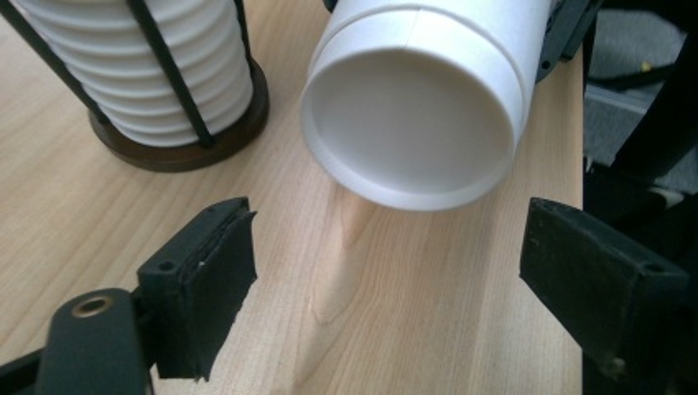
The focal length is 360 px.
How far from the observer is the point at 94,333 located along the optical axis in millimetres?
56

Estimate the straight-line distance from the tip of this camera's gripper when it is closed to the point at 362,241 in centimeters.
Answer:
8.6

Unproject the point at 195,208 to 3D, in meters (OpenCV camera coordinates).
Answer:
(-0.087, 0.006, 0.200)

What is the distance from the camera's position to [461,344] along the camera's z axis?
0.174m

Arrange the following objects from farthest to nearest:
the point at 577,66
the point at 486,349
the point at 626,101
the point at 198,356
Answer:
the point at 626,101 > the point at 577,66 > the point at 486,349 > the point at 198,356

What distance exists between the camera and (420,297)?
18.4 centimetres

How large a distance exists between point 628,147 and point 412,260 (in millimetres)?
410

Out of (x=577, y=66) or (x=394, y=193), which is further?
(x=577, y=66)

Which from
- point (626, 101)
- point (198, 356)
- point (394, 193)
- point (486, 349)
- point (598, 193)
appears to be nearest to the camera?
point (198, 356)

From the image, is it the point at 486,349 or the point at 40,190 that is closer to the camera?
the point at 486,349

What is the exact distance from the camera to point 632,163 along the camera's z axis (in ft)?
1.446

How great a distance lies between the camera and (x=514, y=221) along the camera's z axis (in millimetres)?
210

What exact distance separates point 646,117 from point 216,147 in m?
0.474

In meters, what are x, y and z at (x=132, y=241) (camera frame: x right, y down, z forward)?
(-0.115, 0.023, 0.188)

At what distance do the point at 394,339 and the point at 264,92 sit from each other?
16.8 centimetres

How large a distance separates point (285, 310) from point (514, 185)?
156 millimetres

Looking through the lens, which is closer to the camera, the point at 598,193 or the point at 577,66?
the point at 577,66

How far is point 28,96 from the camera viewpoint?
230 millimetres

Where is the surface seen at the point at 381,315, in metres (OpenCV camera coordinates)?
(0.016, 0.059, 0.179)

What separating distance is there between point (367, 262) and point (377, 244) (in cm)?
1.2

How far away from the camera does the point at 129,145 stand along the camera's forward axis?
20.4cm

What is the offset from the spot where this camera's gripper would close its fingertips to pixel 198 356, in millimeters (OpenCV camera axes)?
(-39, 24, -44)

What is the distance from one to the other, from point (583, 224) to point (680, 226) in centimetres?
23.6

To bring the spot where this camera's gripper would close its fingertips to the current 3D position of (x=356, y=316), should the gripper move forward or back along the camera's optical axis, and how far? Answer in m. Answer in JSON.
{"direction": "forward", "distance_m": 0.064}

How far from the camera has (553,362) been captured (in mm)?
172

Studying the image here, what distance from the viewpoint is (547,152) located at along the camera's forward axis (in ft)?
0.778

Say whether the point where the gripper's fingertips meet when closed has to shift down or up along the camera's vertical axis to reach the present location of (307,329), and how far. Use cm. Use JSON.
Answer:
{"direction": "down", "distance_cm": 5.7}
